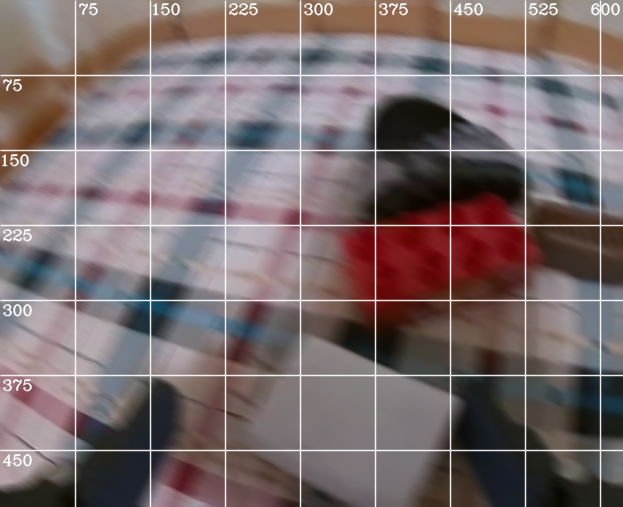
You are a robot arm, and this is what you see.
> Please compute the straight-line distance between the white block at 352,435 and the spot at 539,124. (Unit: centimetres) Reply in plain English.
That's roughly 19.9 cm.
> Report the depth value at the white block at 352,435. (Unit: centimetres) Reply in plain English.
It's roughly 9.6 cm from the lens.
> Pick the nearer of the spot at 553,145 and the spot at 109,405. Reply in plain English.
The spot at 109,405 sits closer.
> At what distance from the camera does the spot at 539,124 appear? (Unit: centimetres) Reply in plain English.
Roughly 20.3 cm.
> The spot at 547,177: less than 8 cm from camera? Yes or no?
No
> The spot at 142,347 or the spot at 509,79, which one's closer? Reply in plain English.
It looks like the spot at 142,347 is nearer.
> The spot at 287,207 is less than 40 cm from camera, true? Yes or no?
Yes
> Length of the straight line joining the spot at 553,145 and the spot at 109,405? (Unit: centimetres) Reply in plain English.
My estimate is 23.7 cm.
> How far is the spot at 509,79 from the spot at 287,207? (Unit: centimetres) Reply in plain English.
The distance is about 18.3 cm.
